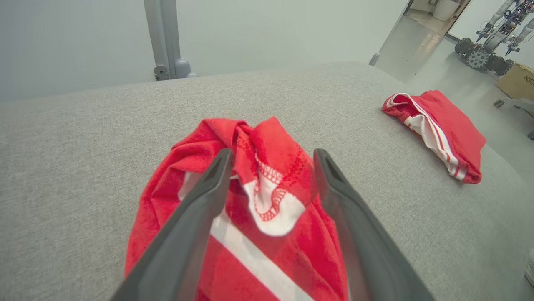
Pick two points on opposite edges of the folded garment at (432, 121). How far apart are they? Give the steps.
Actual size: about 15.1 cm
Edges: (403, 93), (480, 166)
Size in the image = sqrt((480 - 403)^2 + (166 - 93)^2) = 106 px
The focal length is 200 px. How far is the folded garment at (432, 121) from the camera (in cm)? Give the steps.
Depth = focal length * actual size / size in the image = 200 * 15.1 / 106 = 28.5 cm
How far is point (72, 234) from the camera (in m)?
0.143
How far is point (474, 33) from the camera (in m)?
2.715
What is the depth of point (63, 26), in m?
0.395
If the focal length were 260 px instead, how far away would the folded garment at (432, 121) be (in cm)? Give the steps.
Depth = focal length * actual size / size in the image = 260 * 15.1 / 106 = 37.0 cm
